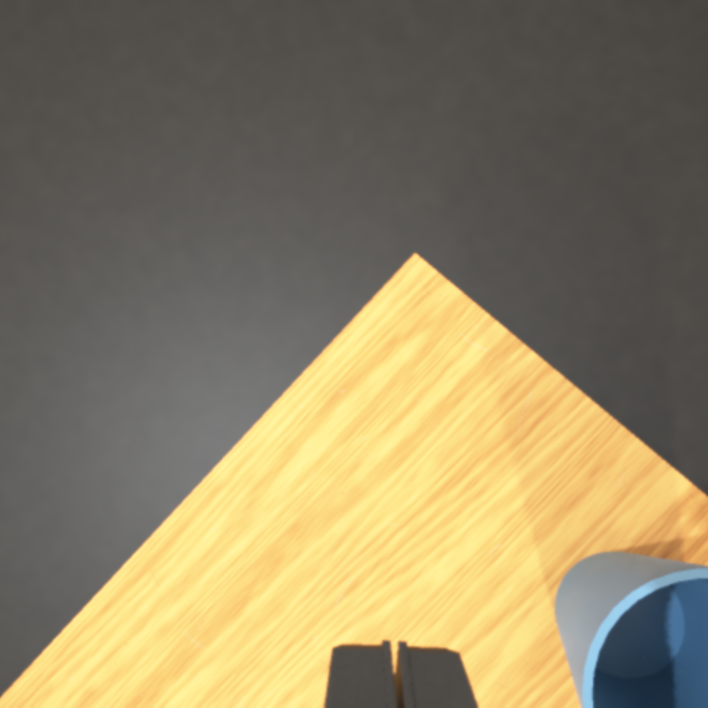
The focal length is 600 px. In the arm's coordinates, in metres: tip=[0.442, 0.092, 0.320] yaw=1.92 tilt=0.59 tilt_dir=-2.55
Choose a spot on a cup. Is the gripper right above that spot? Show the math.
Cup: pixel (668, 633)
Going straight down, the gripper lands at: (416, 505)
Offset right in the image ≈ 0.121 m
Offset up in the image ≈ -0.055 m
Image right, in the arm's axes = (cos(yaw), sin(yaw)) = (cos(1.92), sin(1.92)) = (-0.342, 0.940)
Image up, in the arm's axes = (-sin(yaw), cos(yaw)) = (-0.940, -0.342)
Move = offset right * image right + offset up * image up = 0.121 * (-0.342, 0.940) + (-0.055) * (-0.940, -0.342) = (0.010, 0.133) m
Goal = tip + move = (0.442, 0.092) + (0.010, 0.133) = (0.452, 0.225) m
Distance to move = sqrt(0.010^2 + 0.133^2) = 0.133 m
Lined up (within 0.02 m)? 0.133 >= 0.02, so no
